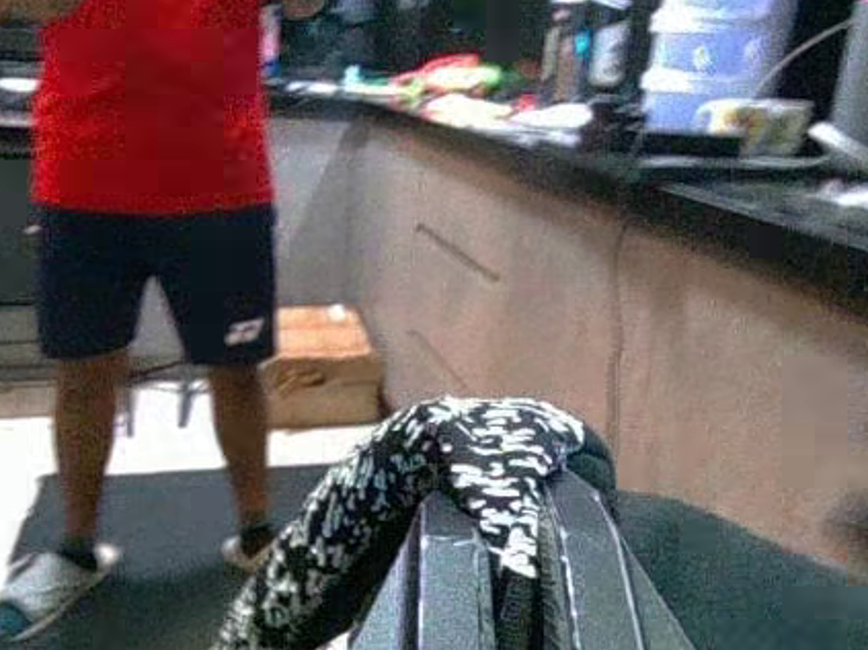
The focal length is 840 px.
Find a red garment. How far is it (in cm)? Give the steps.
Pixel: (175, 80)
Endpoints: (44, 56), (257, 56)
Span in pixels = 257 - 44 = 213 px
Real span ≈ 26.7 cm
Depth = focal length * real span / span in pixels = 840 * 26.7 / 213 = 105.3 cm
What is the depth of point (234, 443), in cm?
131.3
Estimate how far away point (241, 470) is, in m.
1.33
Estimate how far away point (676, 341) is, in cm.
92.8
